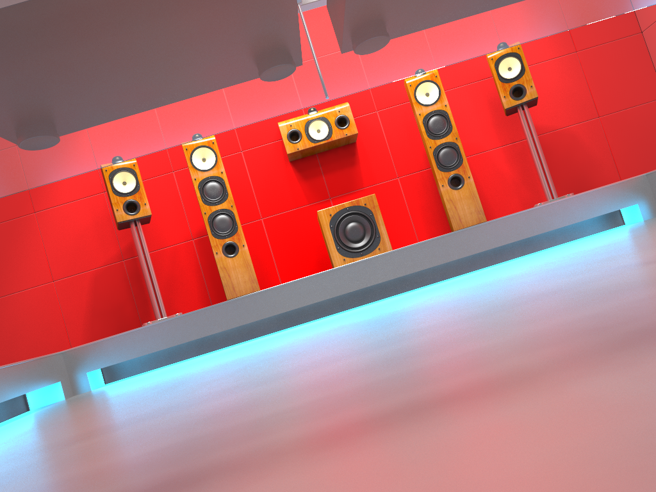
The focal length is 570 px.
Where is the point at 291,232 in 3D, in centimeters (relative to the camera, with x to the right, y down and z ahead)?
(-25, -9, 396)

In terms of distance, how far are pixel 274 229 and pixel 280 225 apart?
2.0 inches

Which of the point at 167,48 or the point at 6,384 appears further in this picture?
the point at 6,384

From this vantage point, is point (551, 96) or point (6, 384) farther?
point (551, 96)

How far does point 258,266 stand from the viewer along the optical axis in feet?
12.9

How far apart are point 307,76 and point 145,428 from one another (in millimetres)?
774

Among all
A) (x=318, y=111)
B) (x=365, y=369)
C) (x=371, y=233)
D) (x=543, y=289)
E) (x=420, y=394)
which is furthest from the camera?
(x=318, y=111)

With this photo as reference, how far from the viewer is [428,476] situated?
1.48 ft

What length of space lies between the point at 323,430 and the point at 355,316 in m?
1.90

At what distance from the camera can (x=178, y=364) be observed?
3.09 metres

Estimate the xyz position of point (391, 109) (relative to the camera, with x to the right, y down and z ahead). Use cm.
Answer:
(45, -97, 403)

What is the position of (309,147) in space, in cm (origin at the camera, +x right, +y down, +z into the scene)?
(-13, -66, 377)

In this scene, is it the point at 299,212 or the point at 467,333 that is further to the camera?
the point at 299,212

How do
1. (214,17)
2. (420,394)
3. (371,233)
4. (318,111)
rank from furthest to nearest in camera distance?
(318,111) → (371,233) → (420,394) → (214,17)

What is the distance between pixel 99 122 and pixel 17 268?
3652 mm

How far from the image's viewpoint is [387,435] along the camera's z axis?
0.59 m

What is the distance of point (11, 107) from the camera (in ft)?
2.18

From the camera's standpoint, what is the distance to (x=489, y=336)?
100cm

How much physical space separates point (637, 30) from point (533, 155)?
4.88ft

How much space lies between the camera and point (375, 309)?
2673mm

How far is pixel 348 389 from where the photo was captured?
0.91 meters

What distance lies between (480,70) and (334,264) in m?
1.87

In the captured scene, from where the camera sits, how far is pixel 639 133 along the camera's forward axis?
403 centimetres
